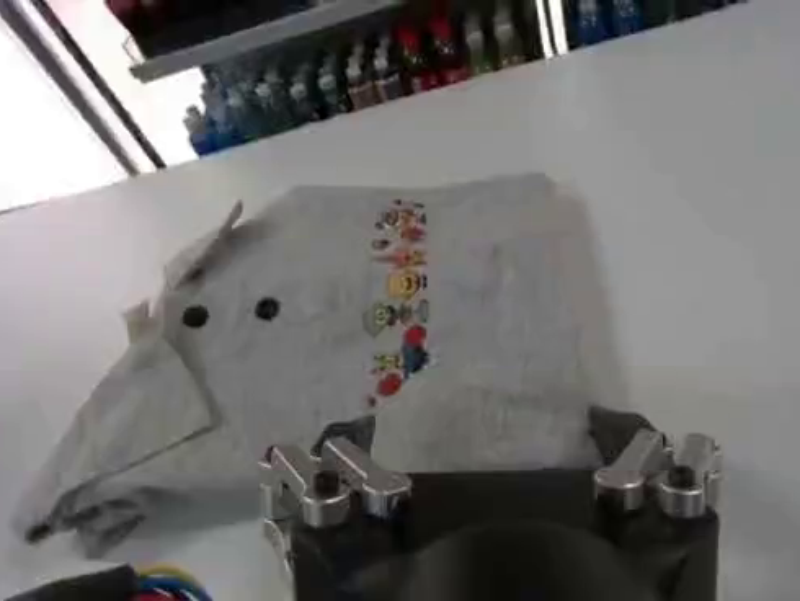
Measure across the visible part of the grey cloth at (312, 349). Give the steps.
Real size ≈ 25.4 cm
Opposite edges: (97, 387), (578, 303)
Apparent size = √((578 - 97)² + (387 - 303)²) = 488 px
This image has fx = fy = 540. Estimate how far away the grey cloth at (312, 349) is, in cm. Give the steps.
Depth = focal length × real size / apparent size = 540 × 25.4 / 488 = 28.1 cm
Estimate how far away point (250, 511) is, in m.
0.26
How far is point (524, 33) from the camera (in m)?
1.22
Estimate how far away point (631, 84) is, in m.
0.44
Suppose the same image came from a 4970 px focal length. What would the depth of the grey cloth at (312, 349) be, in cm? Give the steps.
Depth = focal length × real size / apparent size = 4970 × 25.4 / 488 = 258.7 cm
